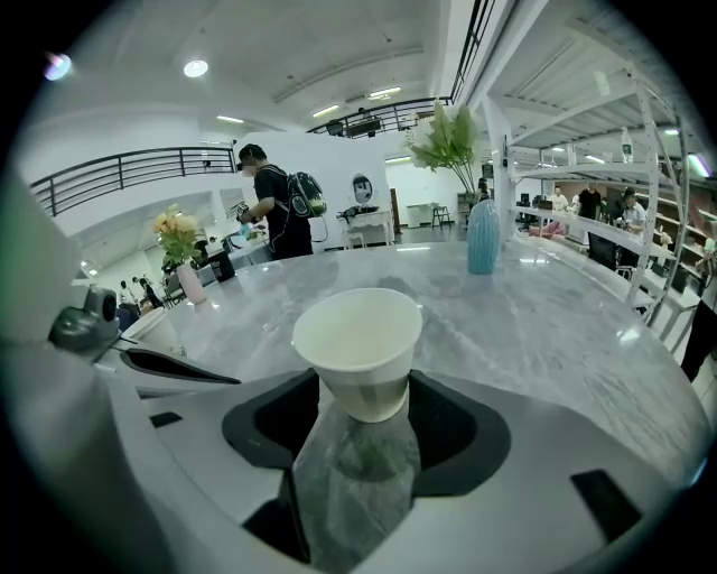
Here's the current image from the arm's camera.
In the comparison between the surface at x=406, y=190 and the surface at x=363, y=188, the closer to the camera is the surface at x=363, y=188.
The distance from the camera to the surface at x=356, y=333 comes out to 10.7 centimetres.
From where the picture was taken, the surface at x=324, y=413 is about 11.2 centimetres away.
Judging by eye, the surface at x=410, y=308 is 9.9 centimetres from the camera.
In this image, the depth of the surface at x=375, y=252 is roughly 48.3 centimetres.
